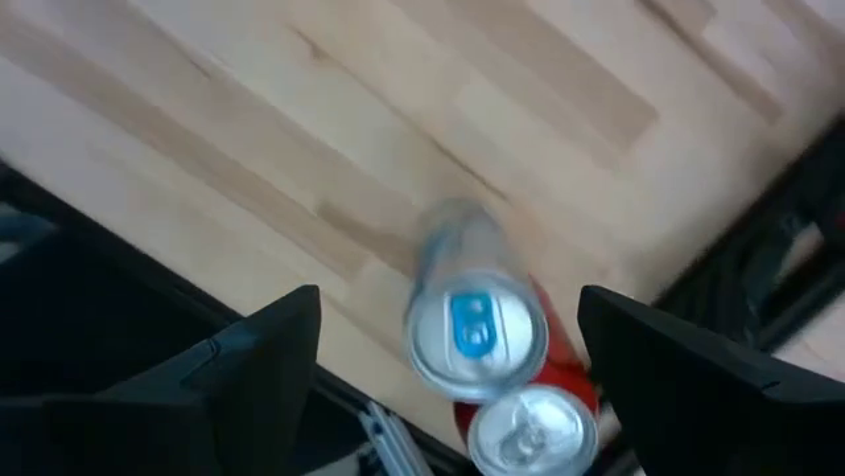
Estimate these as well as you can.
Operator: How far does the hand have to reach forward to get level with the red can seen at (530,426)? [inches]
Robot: Approximately 1.7 inches
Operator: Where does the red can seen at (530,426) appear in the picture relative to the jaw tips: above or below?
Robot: Below
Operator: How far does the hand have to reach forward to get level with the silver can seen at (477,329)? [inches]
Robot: Approximately 1.5 inches
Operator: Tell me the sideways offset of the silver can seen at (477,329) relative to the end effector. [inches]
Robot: 0.4 inches to the right
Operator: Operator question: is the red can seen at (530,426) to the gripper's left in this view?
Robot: No
